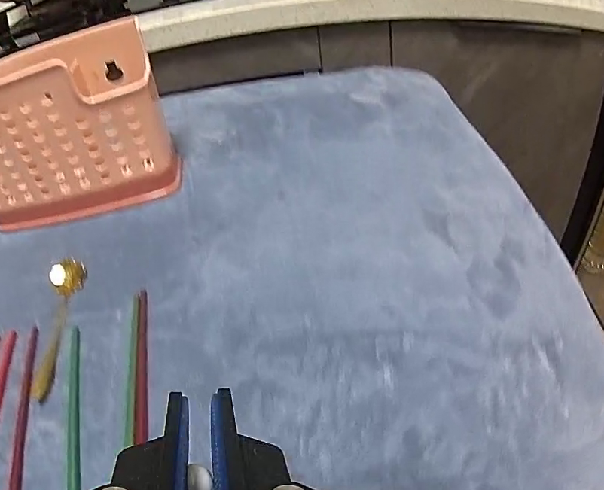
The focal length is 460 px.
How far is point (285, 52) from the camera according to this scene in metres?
0.703

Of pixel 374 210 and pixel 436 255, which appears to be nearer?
pixel 436 255

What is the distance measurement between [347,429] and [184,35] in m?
0.612

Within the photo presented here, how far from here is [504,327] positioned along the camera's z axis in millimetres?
276

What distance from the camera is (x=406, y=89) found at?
505 mm

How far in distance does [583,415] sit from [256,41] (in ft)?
2.147

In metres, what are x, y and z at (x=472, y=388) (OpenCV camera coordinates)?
(0.101, 0.078, 0.247)

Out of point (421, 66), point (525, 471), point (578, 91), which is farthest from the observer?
point (578, 91)

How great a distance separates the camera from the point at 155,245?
13.65 inches

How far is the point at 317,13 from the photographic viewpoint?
0.653m

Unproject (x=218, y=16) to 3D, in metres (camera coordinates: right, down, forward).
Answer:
(-0.108, -0.343, 0.632)

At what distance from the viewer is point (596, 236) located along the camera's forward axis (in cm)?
118.1

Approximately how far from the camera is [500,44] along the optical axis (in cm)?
73.5

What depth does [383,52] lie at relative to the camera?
725mm

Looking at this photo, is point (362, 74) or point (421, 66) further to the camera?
point (421, 66)

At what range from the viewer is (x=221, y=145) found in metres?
0.442

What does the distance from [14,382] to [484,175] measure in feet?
1.334

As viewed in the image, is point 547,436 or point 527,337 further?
point 527,337

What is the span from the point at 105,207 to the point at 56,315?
0.116 metres

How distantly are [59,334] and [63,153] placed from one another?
149 millimetres

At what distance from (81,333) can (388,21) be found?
2.148ft

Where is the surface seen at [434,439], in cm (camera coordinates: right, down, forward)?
(7.5, 10.0, 22.8)

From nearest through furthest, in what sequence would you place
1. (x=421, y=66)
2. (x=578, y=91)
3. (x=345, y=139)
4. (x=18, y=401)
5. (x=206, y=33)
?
(x=18, y=401) → (x=345, y=139) → (x=206, y=33) → (x=421, y=66) → (x=578, y=91)
